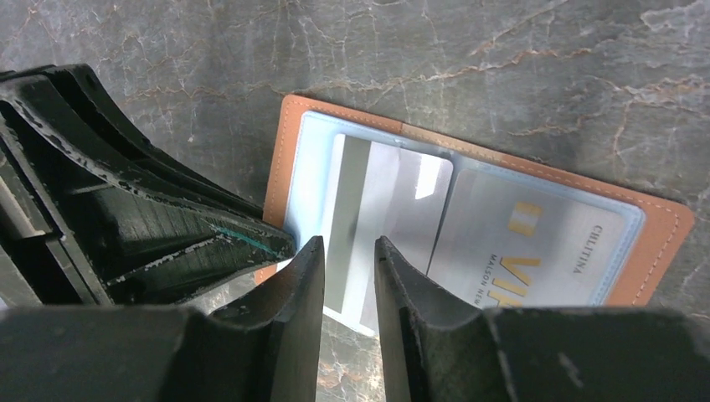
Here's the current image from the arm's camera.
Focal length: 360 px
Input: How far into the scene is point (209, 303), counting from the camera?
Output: 24.9 cm.
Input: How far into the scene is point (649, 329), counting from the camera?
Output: 3.3 cm.
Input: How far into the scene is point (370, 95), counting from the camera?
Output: 15.9 cm.
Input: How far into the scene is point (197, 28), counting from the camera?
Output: 20.4 cm.
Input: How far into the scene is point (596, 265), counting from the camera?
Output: 12.7 cm.
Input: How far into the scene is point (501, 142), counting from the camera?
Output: 13.7 cm.
